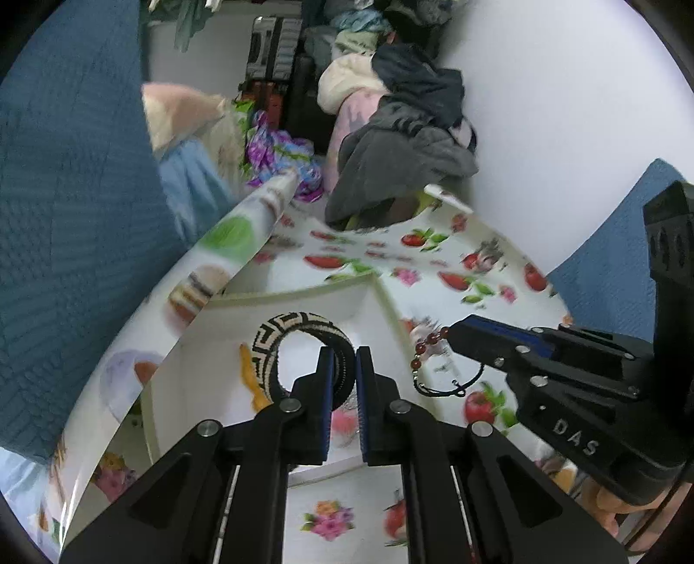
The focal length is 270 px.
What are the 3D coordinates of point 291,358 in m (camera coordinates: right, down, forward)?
(-0.065, 0.088, 0.316)

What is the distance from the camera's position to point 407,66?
71.8 centimetres

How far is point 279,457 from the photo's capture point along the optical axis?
0.190ft

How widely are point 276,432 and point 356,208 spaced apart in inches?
34.20

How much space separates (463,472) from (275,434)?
0.187 feet

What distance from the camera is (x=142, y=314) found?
0.183 m

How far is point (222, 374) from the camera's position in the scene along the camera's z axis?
0.283 metres

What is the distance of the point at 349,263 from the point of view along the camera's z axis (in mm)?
445

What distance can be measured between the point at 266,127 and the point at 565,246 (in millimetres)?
1355

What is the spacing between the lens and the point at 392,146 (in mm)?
672

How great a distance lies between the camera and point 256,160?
1.142 m

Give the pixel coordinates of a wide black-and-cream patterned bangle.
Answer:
[276, 343]

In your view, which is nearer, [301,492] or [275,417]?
[275,417]

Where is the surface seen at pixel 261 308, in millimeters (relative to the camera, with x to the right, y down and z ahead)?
(-83, 22, 258)

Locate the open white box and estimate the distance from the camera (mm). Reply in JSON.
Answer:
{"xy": [369, 298], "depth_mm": 303}

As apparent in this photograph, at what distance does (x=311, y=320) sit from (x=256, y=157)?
126.6 centimetres

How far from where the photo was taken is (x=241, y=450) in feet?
0.206

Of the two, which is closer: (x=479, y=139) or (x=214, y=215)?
(x=214, y=215)

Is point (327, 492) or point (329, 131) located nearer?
point (327, 492)
